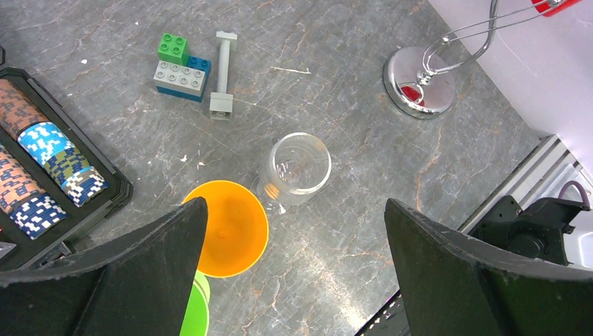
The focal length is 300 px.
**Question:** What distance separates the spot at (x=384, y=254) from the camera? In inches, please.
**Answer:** 18.7 inches

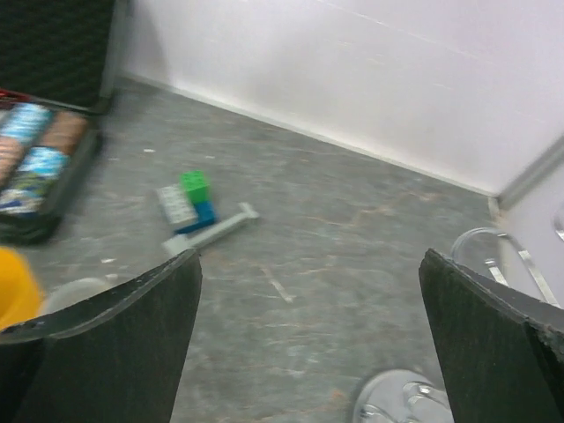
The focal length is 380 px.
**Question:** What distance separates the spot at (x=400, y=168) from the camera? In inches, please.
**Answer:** 28.7 inches

